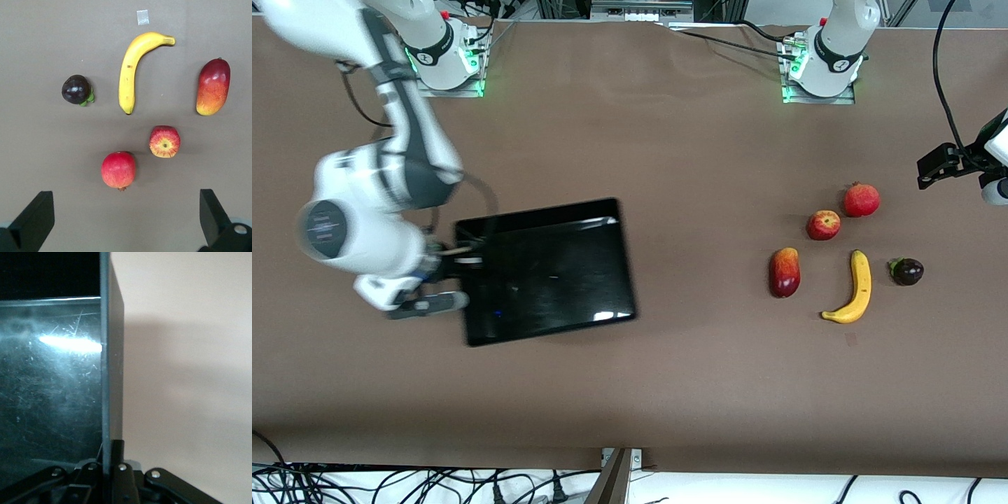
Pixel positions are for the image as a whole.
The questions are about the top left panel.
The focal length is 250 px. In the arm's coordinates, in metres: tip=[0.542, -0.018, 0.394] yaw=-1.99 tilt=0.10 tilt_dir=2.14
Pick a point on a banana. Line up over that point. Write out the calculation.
Banana: at (132, 67)
Where the gripper would land: (148, 99)
Gap right in the image: about -0.030 m
Gap up in the image: about 0.072 m
Image right, in the arm's axes = (cos(yaw), sin(yaw)) = (cos(-1.99), sin(-1.99)) = (-0.407, -0.913)
Image up, in the arm's axes = (-sin(yaw), cos(yaw)) = (0.913, -0.407)
Move = gap right * image right + gap up * image up = -0.030 * (-0.407, -0.913) + 0.072 * (0.913, -0.407) = (0.078, -0.002) m
Goal = tip + move = (0.542, -0.018) + (0.078, -0.002) = (0.620, -0.020) m
Length of the move = sqrt(0.078^2 + (-0.002)^2) = 0.078 m
Lined up already (within 0.02 m)? 0.078 >= 0.02, so no
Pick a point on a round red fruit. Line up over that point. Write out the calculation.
Round red fruit: at (118, 169)
Where the gripper would land: (148, 99)
Gap right in the image: about -0.065 m
Gap up in the image: about -0.139 m
Image right, in the arm's axes = (cos(yaw), sin(yaw)) = (cos(-1.99), sin(-1.99)) = (-0.407, -0.913)
Image up, in the arm's axes = (-sin(yaw), cos(yaw)) = (0.913, -0.407)
Move = gap right * image right + gap up * image up = -0.065 * (-0.407, -0.913) + (-0.139) * (0.913, -0.407) = (-0.100, 0.116) m
Goal = tip + move = (0.542, -0.018) + (-0.100, 0.116) = (0.442, 0.098) m
Length of the move = sqrt((-0.100)^2 + 0.116^2) = 0.153 m
Lined up already (within 0.02 m)? 0.153 >= 0.02, so no
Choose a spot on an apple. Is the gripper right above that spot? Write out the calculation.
Apple: at (164, 141)
Where the gripper would land: (148, 99)
Gap right in the image: about 0.034 m
Gap up in the image: about -0.078 m
Image right, in the arm's axes = (cos(yaw), sin(yaw)) = (cos(-1.99), sin(-1.99)) = (-0.407, -0.913)
Image up, in the arm's axes = (-sin(yaw), cos(yaw)) = (0.913, -0.407)
Move = gap right * image right + gap up * image up = 0.034 * (-0.407, -0.913) + (-0.078) * (0.913, -0.407) = (-0.085, 0.001) m
Goal = tip + move = (0.542, -0.018) + (-0.085, 0.001) = (0.457, -0.017) m
Length of the move = sqrt((-0.085)^2 + 0.001^2) = 0.085 m
Lined up (within 0.02 m)? 0.085 >= 0.02, so no
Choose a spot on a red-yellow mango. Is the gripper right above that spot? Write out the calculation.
Red-yellow mango: at (212, 87)
Where the gripper would land: (148, 99)
Gap right in the image: about 0.129 m
Gap up in the image: about 0.031 m
Image right, in the arm's axes = (cos(yaw), sin(yaw)) = (cos(-1.99), sin(-1.99)) = (-0.407, -0.913)
Image up, in the arm's axes = (-sin(yaw), cos(yaw)) = (0.913, -0.407)
Move = gap right * image right + gap up * image up = 0.129 * (-0.407, -0.913) + 0.031 * (0.913, -0.407) = (-0.024, -0.130) m
Goal = tip + move = (0.542, -0.018) + (-0.024, -0.130) = (0.518, -0.148) m
Length of the move = sqrt((-0.024)^2 + (-0.130)^2) = 0.132 m
Lined up (within 0.02 m)? 0.132 >= 0.02, so no
